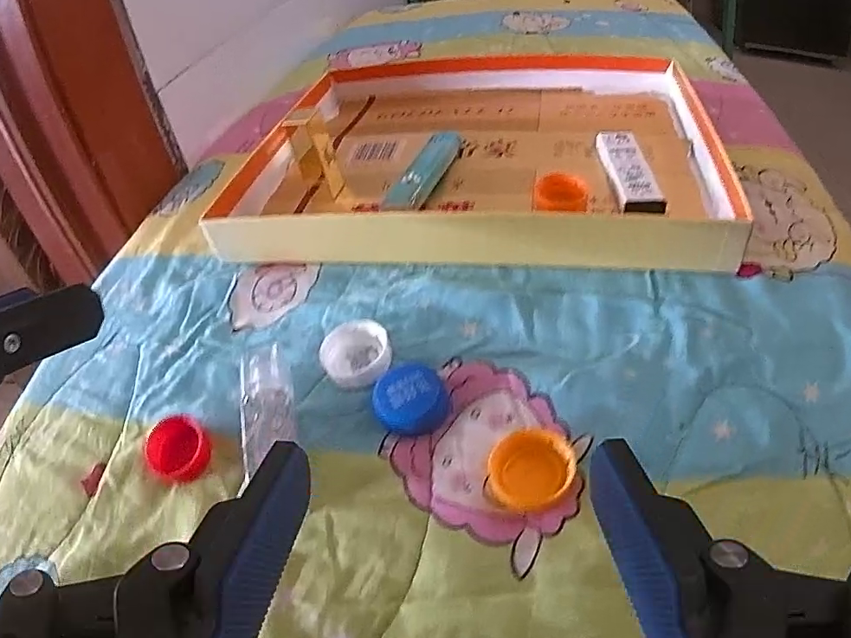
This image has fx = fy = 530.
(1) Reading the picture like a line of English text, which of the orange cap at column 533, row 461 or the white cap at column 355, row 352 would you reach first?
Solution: the white cap
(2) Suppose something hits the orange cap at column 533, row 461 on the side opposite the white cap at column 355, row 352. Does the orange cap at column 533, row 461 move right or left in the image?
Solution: left
